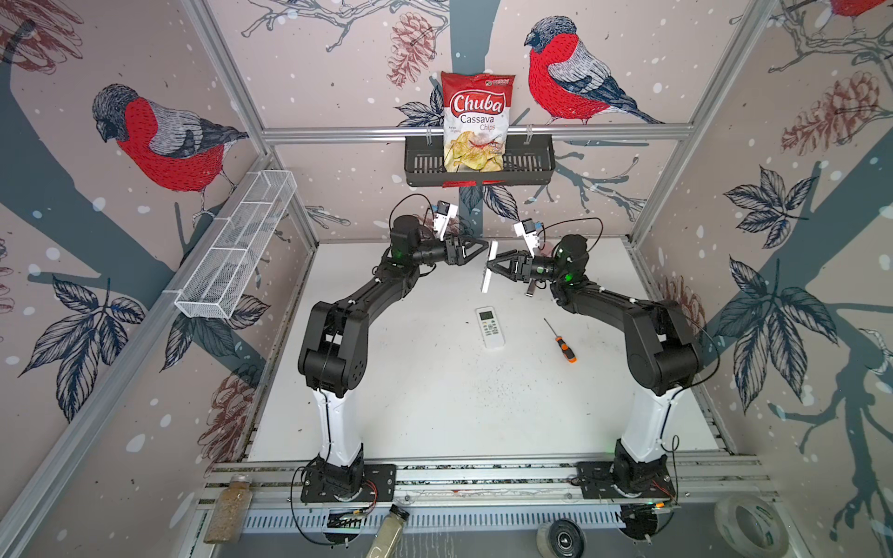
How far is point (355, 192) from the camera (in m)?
1.13
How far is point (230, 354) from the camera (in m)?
0.84
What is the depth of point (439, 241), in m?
0.80
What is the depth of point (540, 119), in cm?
95.3
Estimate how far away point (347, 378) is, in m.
0.52
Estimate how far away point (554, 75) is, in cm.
87.0
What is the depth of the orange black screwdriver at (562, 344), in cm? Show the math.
True span ~ 12.6 cm
Endpoints: (550, 325), (574, 363)
Span in the image = sqrt((574 - 550)**2 + (363 - 325)**2) = 45 px
Focal length ~ 340 px
Depth = focal length * true span / span in the image = 340 * 12.6 / 45 = 95.2 cm
